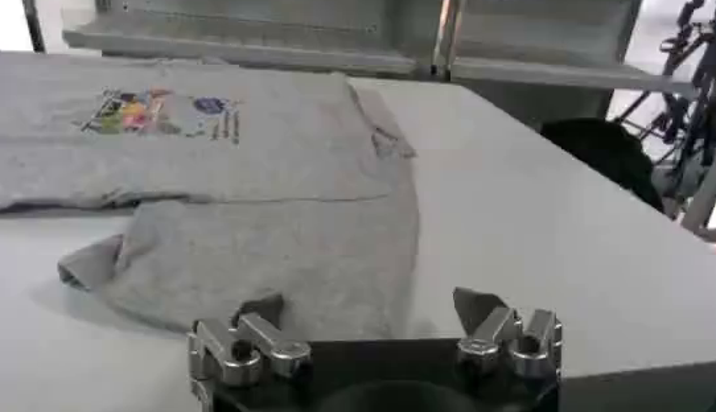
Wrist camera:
Question: Compare the depth of pixel (567, 156) and pixel (292, 225). Which is farther?
Answer: pixel (567, 156)

Question: Which of pixel (674, 367) or pixel (23, 71) is the shorter distance from the camera?
Answer: pixel (674, 367)

Question: Say which is nearer to the lens: pixel (548, 161) or pixel (151, 349).
Answer: pixel (151, 349)

Question: What's the distance from my viewpoint to pixel (225, 202)? In metres, please.
Answer: 0.297m

Question: How much distance lies between pixel (151, 349) and pixel (567, 156), point to point? In metres, please.
Answer: 0.449m

